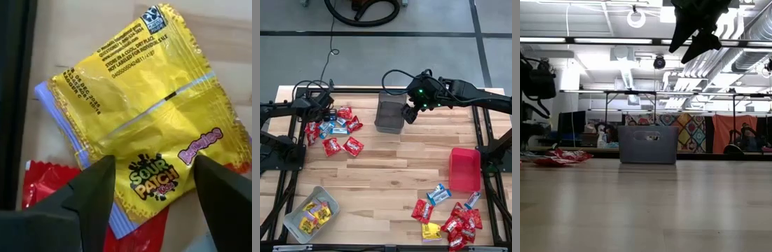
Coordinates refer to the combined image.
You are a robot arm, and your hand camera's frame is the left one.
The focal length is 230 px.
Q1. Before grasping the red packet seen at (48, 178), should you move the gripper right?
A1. No.

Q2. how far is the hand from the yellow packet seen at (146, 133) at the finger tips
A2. Around 22 mm.

